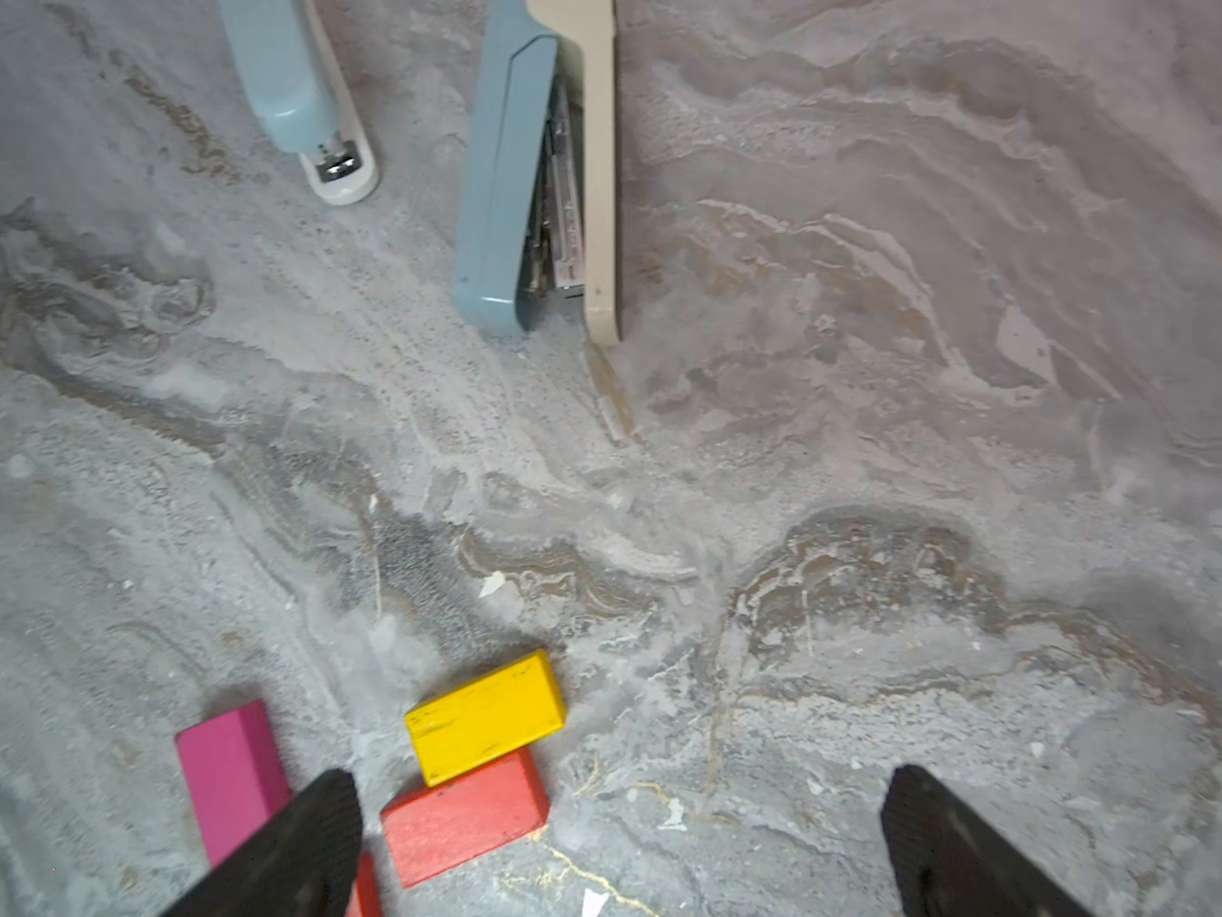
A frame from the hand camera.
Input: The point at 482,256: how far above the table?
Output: 0.033 m
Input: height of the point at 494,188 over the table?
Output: 0.034 m
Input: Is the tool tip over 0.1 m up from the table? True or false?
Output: true
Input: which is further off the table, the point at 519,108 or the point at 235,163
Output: the point at 519,108
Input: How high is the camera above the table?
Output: 0.240 m
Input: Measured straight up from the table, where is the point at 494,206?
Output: 0.033 m
